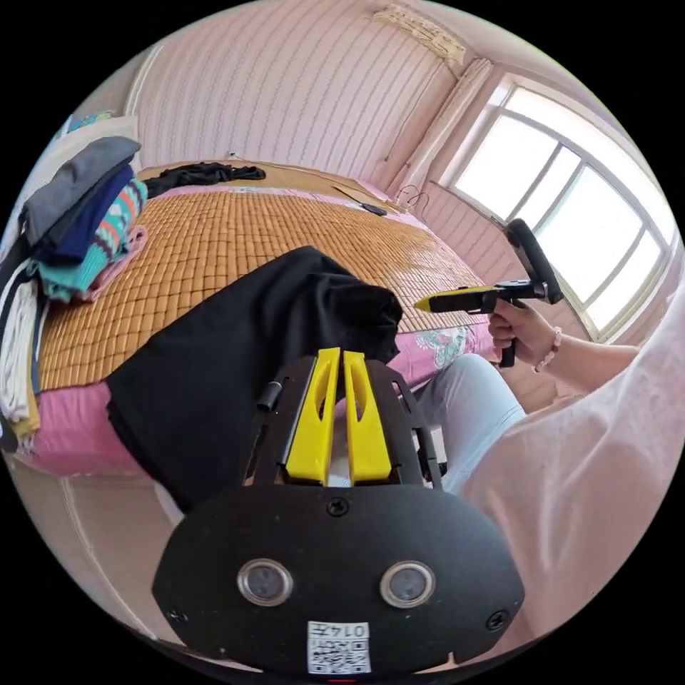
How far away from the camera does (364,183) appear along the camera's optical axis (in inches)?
73.44

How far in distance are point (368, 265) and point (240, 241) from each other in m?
0.43

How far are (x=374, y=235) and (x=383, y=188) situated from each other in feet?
6.44

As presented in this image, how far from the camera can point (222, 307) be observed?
329mm

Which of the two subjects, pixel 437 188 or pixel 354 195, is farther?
pixel 437 188

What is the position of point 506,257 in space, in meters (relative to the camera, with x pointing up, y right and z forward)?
(0.857, 1.522, 1.394)

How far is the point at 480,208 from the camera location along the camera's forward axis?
5.115 feet

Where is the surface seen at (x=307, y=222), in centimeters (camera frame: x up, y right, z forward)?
(51.4, -15.2, 71.4)

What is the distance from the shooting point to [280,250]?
54.3 centimetres

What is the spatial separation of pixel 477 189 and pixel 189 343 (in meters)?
2.88

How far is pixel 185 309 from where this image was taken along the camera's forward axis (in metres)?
0.32

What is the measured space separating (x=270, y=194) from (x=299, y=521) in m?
1.19

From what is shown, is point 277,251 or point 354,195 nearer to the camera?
point 277,251

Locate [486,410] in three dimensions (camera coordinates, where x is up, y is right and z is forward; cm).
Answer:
(-13.8, 32.3, 37.6)

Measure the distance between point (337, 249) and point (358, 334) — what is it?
41.8 cm

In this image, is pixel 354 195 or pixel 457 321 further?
pixel 354 195

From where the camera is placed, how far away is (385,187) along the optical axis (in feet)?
6.74

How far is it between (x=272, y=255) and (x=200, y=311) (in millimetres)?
290

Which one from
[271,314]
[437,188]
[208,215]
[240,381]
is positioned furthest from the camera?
[437,188]

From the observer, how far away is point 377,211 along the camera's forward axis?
1.15 meters

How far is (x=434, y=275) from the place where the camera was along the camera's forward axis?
2.802 ft

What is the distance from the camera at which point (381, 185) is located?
2.03 metres

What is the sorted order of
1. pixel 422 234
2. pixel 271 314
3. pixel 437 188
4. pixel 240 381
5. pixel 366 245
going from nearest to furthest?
pixel 240 381, pixel 271 314, pixel 366 245, pixel 422 234, pixel 437 188
